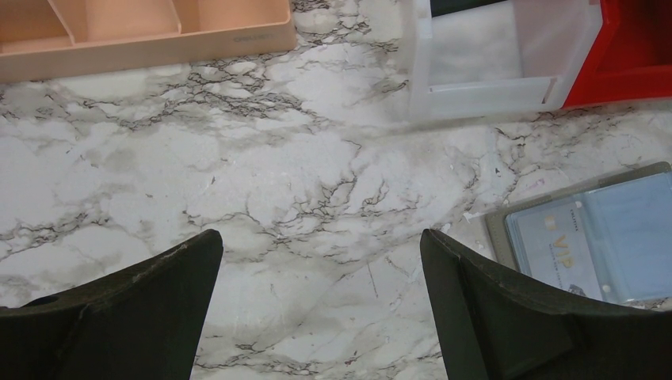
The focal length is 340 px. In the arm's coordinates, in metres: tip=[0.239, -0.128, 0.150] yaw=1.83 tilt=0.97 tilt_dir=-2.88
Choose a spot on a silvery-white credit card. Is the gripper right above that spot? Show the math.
Silvery-white credit card: pixel (547, 233)
Where the gripper would land: (328, 233)
Offset right in the picture ≈ 0.177 m
Offset up in the picture ≈ 0.000 m
Picture right, in the arm's axes = (cos(yaw), sin(yaw)) = (cos(1.83), sin(1.83)) = (-0.256, 0.967)
Picture up, in the arm's axes = (-sin(yaw), cos(yaw)) = (-0.967, -0.256)
Move = offset right · picture right + offset up · picture up = 0.177 · (-0.256, 0.967) + 0.000 · (-0.967, -0.256) = (-0.045, 0.171) m
Target = tip + move = (0.239, -0.128) + (-0.045, 0.171) = (0.194, 0.043) m
Length of the move = √((-0.045)² + 0.171²) = 0.177 m
Lined up (within 0.02 m)? 0.177 ≥ 0.02, so no
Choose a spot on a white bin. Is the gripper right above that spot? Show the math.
White bin: pixel (493, 57)
Where the gripper would land: (328, 233)
Offset right in the picture ≈ 0.141 m
Offset up in the picture ≈ 0.151 m
Picture right, in the arm's axes = (cos(yaw), sin(yaw)) = (cos(1.83), sin(1.83)) = (-0.256, 0.967)
Picture up, in the arm's axes = (-sin(yaw), cos(yaw)) = (-0.967, -0.256)
Move = offset right · picture right + offset up · picture up = 0.141 · (-0.256, 0.967) + 0.151 · (-0.967, -0.256) = (-0.182, 0.098) m
Target = tip + move = (0.239, -0.128) + (-0.182, 0.098) = (0.057, -0.030) m
Length of the move = √((-0.182)² + 0.098²) = 0.207 m
Lined up (within 0.02 m)? 0.207 ≥ 0.02, so no
